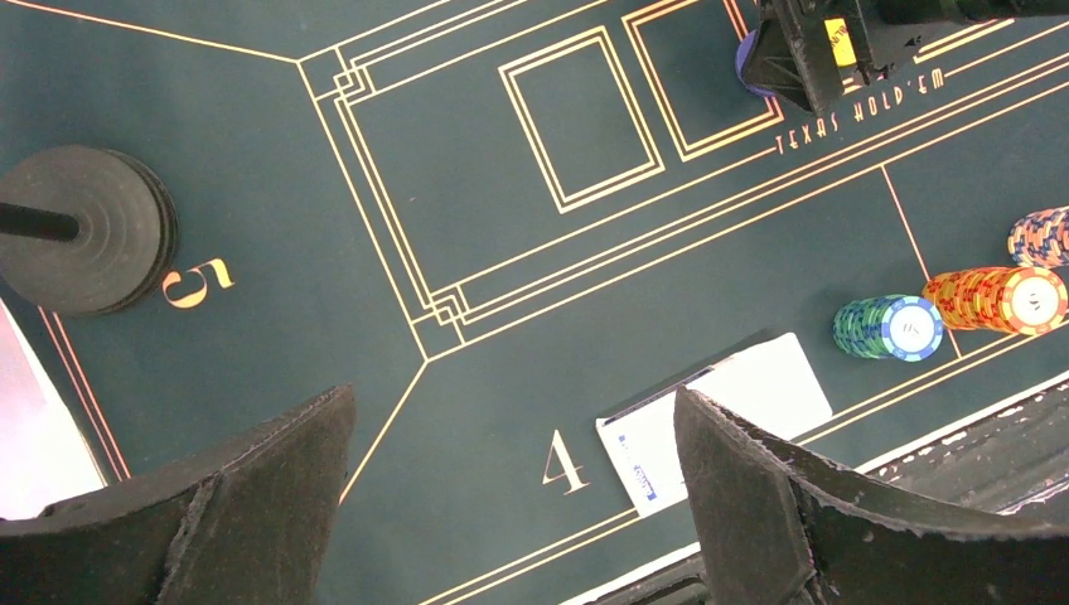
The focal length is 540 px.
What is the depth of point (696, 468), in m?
0.125
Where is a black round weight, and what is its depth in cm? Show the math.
Position in the image: (83, 276)
Edges: (88, 148), (88, 314)
Span in the image = 314 - 148 = 166 px
Actual span ≈ 10.4 cm
Distance = focal length * actual span / span in the image = 540 * 10.4 / 166 = 33.8 cm
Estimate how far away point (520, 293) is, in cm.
36.7
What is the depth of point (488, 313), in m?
0.366
